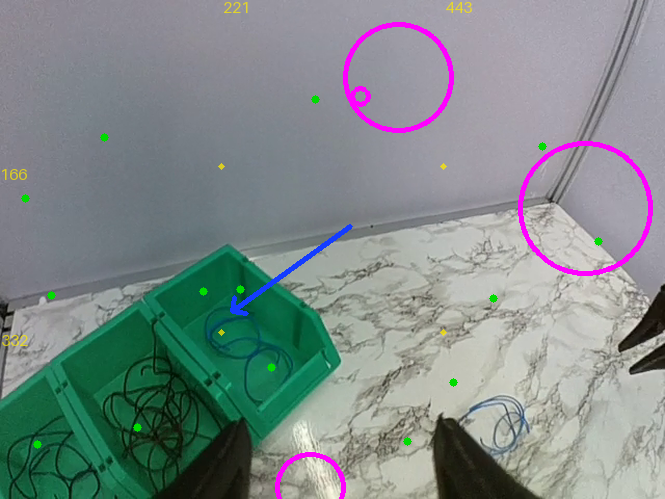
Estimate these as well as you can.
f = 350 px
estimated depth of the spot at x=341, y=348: 16.0 inches
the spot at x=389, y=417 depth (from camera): 13.8 inches
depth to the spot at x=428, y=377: 15.3 inches
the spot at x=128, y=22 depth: 9.6 inches
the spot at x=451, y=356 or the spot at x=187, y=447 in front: the spot at x=187, y=447
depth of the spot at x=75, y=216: 14.1 inches
